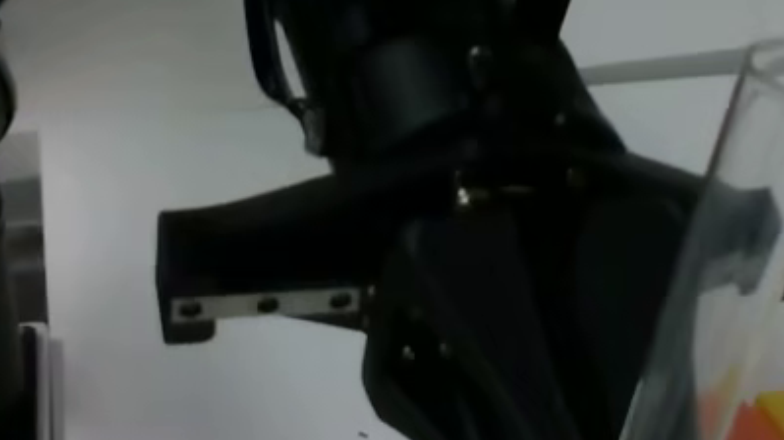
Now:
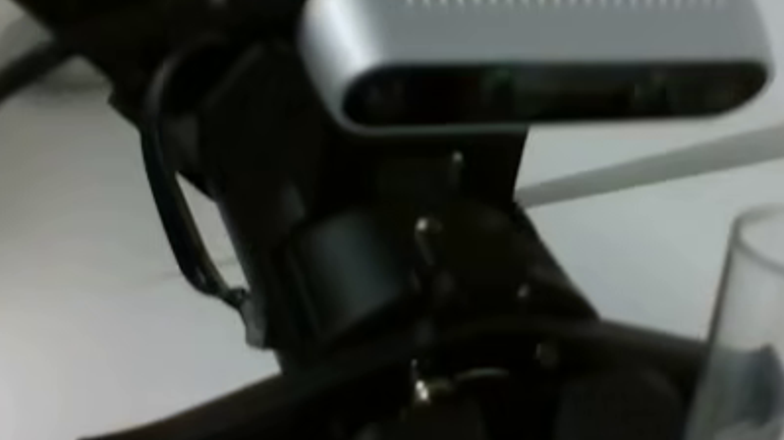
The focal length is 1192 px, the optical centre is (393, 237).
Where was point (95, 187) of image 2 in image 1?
[157, 24]
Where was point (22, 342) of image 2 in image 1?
[86, 153]
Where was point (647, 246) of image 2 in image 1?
[704, 131]
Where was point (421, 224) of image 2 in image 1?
moved
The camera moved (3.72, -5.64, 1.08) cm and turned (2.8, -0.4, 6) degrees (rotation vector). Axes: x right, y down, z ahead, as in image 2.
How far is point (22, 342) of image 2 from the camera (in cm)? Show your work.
Match in image 1: (86, 153)
Lens distortion: small
With the camera's turn undone = (86, 153) rotated by (-2.8, 0.4, -6) degrees = (91, 243)
Disparity in y = 243 - 342 = -99 px
Pixels from centre = 243 - 237 = 6 px
Depth = (focal length · move down - pixels from centre · move ahead) / disparity = (1192 · (-5.64) - 6 · 1.08) / (-99) = (-6722.88 - 6.48) / (-99) = -6729.36 / (-99) = 68.0 cm
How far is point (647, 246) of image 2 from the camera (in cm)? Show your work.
Match in image 1: (704, 131)
Lens distortion: small
With the camera's turn undone = (704, 131) rotated by (-2.8, 0.4, -6) degrees = (702, 157)
Disparity in y = 157 - 246 = -89 px
Pixels from centre = 157 - 237 = -80 px
Depth = (focal length · move down - pixels from centre · move ahead) / disparity = (1192 · (-5.64) - (-80) · 1.08) / (-89) = (-6722.88 - (-86.4)) / (-89) = -6636.48 / (-89) = 74.6 cm
